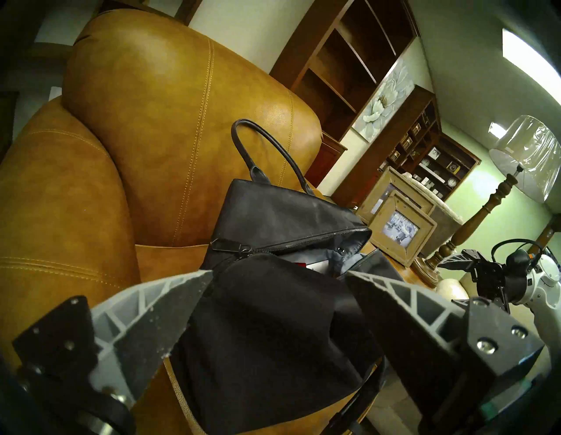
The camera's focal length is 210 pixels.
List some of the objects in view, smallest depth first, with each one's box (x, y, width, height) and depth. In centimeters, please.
brown leather armchair: [0, 9, 321, 426]; 39.9 cm
wooden picture frame: [369, 190, 68, 77]; 94.1 cm
wooden picture frame: [355, 166, 81, 59]; 111.3 cm
wooden bookshelf: [270, 0, 148, 141]; 167.6 cm
white flower painting: [352, 60, 62, 83]; 248.9 cm
wooden bookshelf: [331, 86, 109, 122]; 321.0 cm
wooden picture frame: [400, 134, 13, 16]; 325.9 cm
wooden bookshelf: [402, 132, 79, 69]; 358.2 cm

